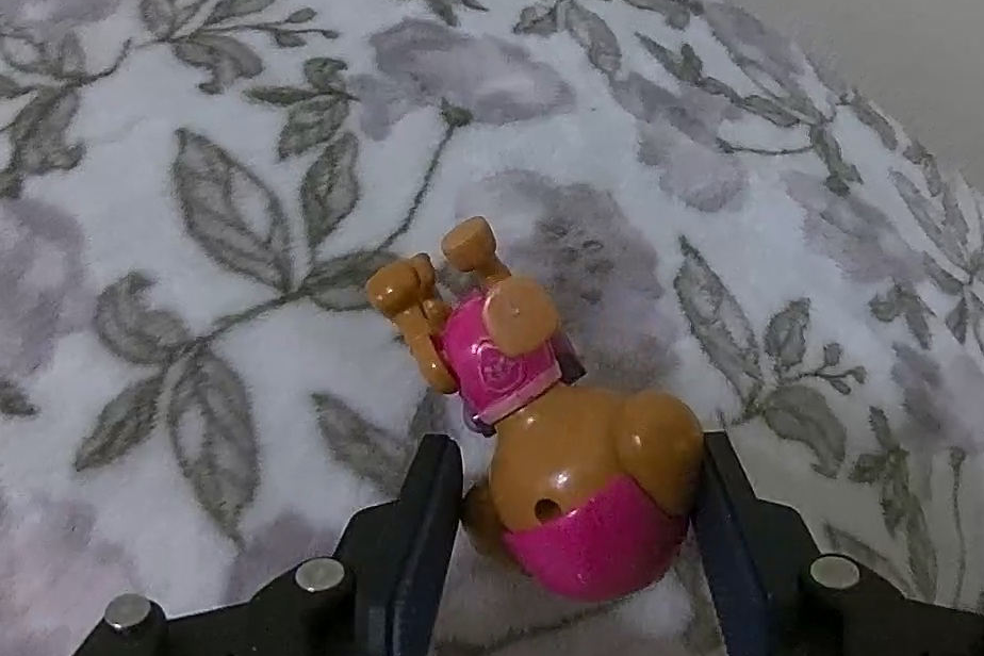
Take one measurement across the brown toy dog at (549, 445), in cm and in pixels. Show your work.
True size ≈ 7.2 cm
Endpoints: (370, 280), (671, 558)
Apparent size = √((671 - 370)² + (558 - 280)²) = 410 px
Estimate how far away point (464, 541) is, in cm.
13.1
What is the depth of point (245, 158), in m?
0.155
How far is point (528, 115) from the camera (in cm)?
20.2
